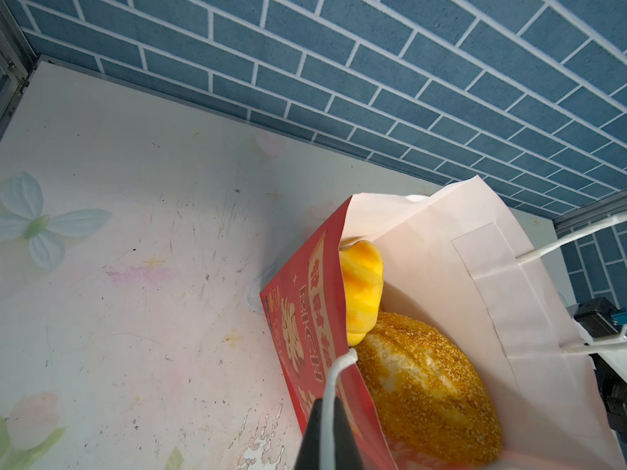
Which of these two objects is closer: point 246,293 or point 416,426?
point 416,426

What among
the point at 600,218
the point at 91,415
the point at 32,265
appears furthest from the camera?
the point at 600,218

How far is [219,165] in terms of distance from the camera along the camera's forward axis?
1.416 ft

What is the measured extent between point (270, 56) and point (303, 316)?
14.10 inches

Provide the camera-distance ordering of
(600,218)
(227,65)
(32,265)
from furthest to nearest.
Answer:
1. (600,218)
2. (227,65)
3. (32,265)

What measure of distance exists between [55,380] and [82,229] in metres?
0.160

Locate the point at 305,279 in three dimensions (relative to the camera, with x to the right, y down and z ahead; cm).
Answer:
(-0.5, 2.7, 16.5)

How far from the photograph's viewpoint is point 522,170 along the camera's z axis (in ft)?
1.877

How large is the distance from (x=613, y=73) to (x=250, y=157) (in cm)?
55.5

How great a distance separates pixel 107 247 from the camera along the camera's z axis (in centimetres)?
33.9

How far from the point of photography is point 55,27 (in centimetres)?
37.8

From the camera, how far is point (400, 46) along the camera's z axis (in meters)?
0.365

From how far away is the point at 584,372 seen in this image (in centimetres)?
15.1

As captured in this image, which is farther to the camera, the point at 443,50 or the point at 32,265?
the point at 443,50

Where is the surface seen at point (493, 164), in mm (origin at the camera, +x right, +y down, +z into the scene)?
(384, -138, 554)

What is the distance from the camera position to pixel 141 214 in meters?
0.366

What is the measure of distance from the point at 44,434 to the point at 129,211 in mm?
237

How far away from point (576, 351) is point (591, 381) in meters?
0.019

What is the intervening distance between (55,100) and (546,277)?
58.2 cm

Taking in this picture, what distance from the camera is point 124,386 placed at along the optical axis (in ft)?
0.955

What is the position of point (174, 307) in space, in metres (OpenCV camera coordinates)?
(-0.174, 0.086, 0.336)

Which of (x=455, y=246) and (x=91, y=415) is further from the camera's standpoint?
(x=91, y=415)

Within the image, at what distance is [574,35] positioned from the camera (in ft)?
1.124
